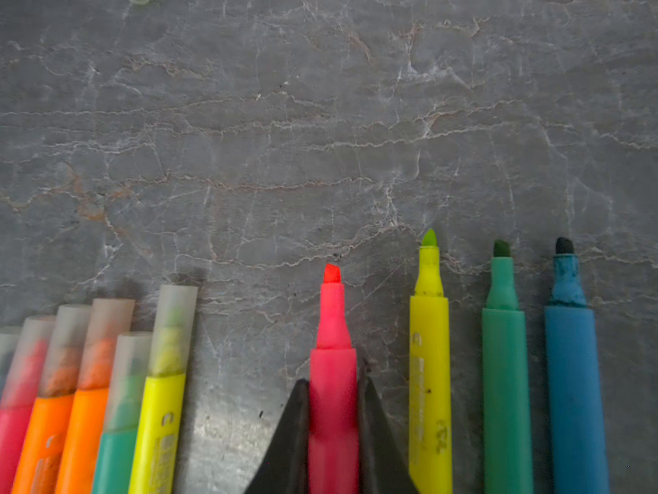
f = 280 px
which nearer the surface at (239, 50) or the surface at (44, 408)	surface at (44, 408)
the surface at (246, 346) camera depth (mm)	128
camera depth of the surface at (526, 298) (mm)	118
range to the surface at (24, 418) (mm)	124
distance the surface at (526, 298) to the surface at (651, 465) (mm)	69
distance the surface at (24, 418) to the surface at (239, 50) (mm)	190
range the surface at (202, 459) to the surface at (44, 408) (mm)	69
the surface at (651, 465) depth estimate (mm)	105
